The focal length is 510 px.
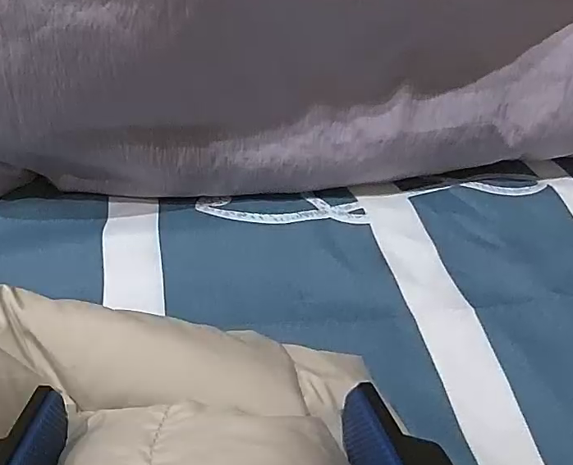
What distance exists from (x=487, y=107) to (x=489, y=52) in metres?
0.031

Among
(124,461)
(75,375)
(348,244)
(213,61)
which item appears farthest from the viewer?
(348,244)

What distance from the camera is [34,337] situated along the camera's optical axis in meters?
0.125

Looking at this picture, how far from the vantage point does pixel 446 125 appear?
256mm

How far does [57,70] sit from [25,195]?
99mm

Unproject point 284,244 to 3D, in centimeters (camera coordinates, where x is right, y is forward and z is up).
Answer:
(-0.1, 24.2, -0.6)

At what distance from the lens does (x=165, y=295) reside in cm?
21.5

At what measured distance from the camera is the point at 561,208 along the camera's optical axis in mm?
271

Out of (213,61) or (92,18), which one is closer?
(92,18)

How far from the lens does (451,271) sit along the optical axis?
0.230m

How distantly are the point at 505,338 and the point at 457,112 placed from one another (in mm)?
120

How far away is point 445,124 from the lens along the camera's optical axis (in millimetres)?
255

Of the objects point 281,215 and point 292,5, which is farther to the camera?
point 281,215

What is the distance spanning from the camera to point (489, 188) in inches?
11.03

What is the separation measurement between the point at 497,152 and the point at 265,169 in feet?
0.444

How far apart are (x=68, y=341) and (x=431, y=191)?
21.1 cm

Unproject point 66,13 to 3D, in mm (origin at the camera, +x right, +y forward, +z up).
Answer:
(-92, 192, 98)

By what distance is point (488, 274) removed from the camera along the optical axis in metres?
0.229

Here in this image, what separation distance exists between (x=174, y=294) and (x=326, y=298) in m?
0.066

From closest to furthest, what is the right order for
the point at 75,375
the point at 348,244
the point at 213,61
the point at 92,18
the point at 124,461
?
the point at 124,461 < the point at 75,375 < the point at 92,18 < the point at 213,61 < the point at 348,244

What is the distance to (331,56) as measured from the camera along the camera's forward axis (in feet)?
0.744

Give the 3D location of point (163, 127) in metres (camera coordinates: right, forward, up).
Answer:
(-0.058, 0.235, 0.051)
